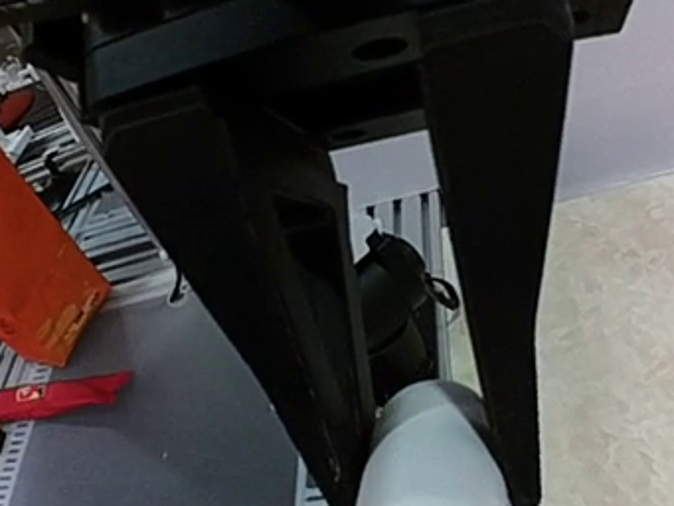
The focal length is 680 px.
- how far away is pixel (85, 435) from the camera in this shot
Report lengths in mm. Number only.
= 638
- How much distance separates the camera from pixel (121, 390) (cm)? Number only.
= 66.4
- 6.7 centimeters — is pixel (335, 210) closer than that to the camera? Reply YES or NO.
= NO
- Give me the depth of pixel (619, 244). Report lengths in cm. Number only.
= 55.6
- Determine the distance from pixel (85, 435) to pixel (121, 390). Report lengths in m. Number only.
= 0.061
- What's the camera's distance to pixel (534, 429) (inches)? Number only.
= 3.8
